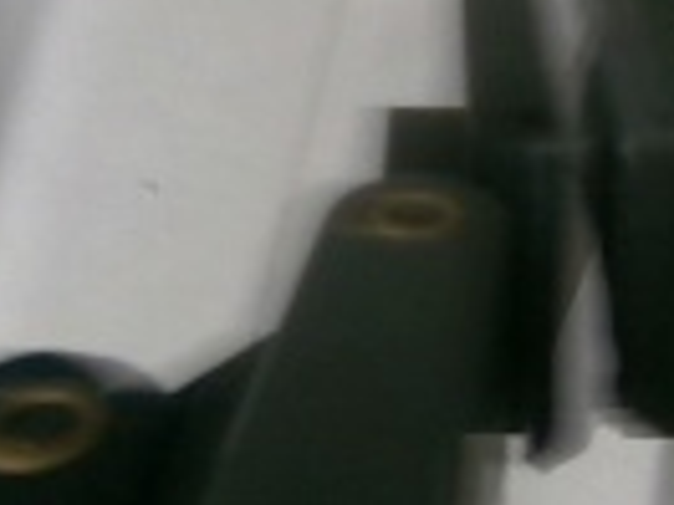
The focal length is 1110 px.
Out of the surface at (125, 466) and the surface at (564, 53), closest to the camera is the surface at (125, 466).
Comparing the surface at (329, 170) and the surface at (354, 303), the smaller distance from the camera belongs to the surface at (354, 303).
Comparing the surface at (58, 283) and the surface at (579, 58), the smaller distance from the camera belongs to the surface at (579, 58).
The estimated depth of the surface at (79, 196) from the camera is 206 mm.
